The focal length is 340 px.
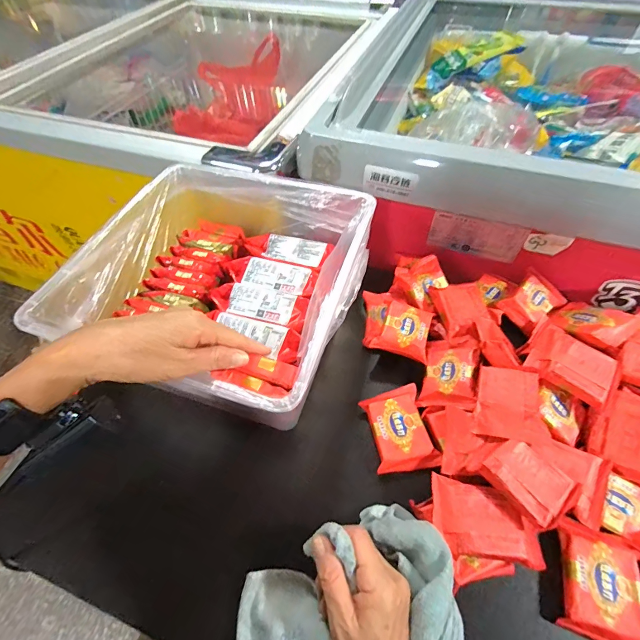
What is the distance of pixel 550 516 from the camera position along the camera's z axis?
11.85 inches

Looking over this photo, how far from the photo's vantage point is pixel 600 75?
2.305ft

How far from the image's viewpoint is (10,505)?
1.133ft

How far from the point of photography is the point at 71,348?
22.5 cm

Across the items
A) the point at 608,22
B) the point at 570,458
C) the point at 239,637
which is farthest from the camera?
the point at 608,22

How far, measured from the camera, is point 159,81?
3.624 ft

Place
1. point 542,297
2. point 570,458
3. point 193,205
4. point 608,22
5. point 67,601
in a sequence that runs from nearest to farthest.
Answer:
point 570,458, point 542,297, point 193,205, point 67,601, point 608,22

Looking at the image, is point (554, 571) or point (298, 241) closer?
point (554, 571)

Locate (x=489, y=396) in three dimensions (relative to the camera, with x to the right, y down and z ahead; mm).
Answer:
(177, 80, 357)

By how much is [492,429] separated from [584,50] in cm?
95.8

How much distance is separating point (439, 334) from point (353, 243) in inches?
6.92

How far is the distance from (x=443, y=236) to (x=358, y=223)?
0.567 feet

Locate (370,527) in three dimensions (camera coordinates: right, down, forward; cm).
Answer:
(4.7, 19.3, 31.9)

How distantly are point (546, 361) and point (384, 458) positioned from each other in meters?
0.210

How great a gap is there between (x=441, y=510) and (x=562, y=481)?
0.114m

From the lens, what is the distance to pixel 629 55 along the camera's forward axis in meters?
0.774

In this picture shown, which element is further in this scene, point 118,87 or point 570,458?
point 118,87

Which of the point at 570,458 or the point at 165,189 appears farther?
the point at 165,189

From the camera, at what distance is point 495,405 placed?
350 mm

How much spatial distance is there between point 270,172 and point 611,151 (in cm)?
55.1

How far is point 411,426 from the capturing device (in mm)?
382

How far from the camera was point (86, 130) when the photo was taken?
604mm

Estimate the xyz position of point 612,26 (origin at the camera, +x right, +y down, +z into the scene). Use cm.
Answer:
(108.3, -108.4, 126.4)
